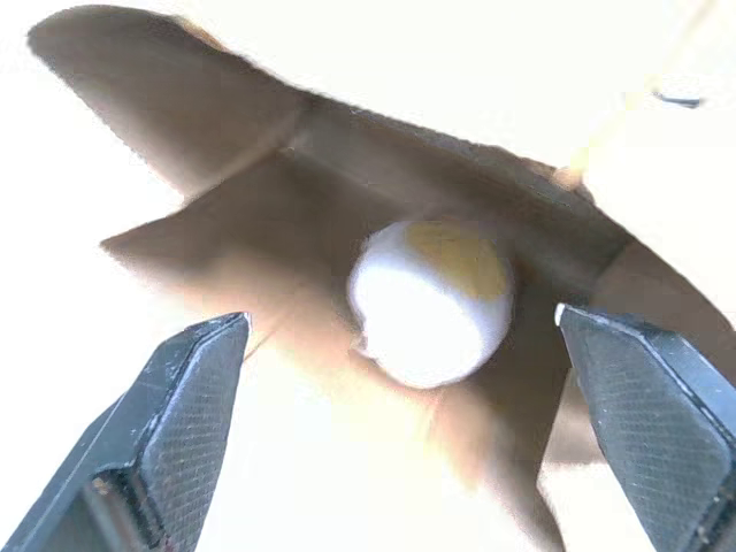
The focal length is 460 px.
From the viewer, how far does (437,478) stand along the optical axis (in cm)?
17.2

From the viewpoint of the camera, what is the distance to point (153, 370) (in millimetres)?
72

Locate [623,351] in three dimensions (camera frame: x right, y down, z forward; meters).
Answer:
(0.046, 0.013, 0.081)

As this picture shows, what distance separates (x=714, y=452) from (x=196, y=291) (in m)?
0.184

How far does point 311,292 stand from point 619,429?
0.148 m

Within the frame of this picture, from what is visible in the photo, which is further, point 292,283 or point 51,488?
point 292,283

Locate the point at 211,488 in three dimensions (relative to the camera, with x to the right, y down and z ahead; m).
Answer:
(-0.026, 0.037, 0.078)

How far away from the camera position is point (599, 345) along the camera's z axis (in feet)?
0.293

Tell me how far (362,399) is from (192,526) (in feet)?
0.391

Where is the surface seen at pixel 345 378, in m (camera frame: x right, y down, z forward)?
(-0.007, 0.043, 0.190)

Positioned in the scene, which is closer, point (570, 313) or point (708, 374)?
point (708, 374)

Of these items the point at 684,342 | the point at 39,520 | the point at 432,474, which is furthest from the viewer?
the point at 432,474

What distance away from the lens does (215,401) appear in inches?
3.28

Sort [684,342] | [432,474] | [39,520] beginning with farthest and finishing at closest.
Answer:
[432,474] → [684,342] → [39,520]

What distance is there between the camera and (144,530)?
6.0 centimetres

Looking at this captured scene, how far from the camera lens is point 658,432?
0.235ft

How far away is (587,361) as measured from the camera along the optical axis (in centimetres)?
9.5

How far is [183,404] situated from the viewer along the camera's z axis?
70 millimetres

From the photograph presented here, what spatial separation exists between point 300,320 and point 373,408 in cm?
5.0

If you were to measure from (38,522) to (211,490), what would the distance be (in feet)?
0.094

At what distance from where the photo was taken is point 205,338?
0.082 meters

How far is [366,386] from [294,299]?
5.1cm

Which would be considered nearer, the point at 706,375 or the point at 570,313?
the point at 706,375
